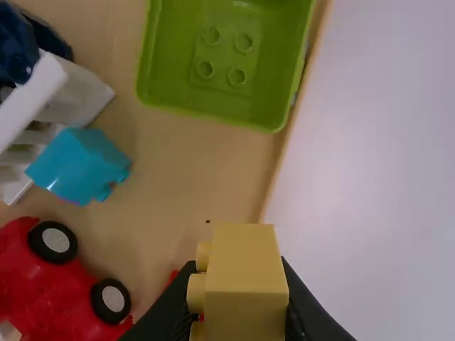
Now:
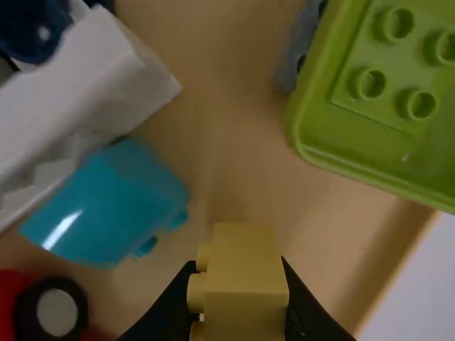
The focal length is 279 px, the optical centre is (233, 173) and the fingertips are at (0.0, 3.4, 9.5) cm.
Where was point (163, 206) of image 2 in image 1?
[109, 167]
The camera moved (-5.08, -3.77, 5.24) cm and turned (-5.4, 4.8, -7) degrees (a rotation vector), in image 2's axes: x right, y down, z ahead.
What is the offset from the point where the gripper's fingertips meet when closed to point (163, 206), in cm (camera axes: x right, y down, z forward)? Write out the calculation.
In image 1: (109, 167)
Lens distortion: small
Without the rotation = (109, 167) rotated by (5.4, -4.8, 7) degrees = (82, 122)
Parallax in y = 122 - 206 = -84 px
Pixels from centre = 122 - 173 = -51 px
Depth = (focal length * move down - pixels from centre * move ahead) / parallax = (279 * (-3.77) - (-51) * 5.24) / (-84) = (-1051.83 - (-267.24)) / (-84) = -784.59 / (-84) = 9.3 cm
Right of the camera = (x - centre x) * depth / focal length = (163 - 233) * 9.3 / 279 = -2.3 cm
Down from the camera = (y - centre y) * depth / focal length = (206 - 173) * 9.3 / 279 = 1.1 cm
Offset = (right, down, depth) - fingertips = (-2.3, 1.1, 9.3) - (0.0, 3.4, 9.5) = (-2.3, -2.3, -0.2) cm
Is that point where the fingertips would close? no
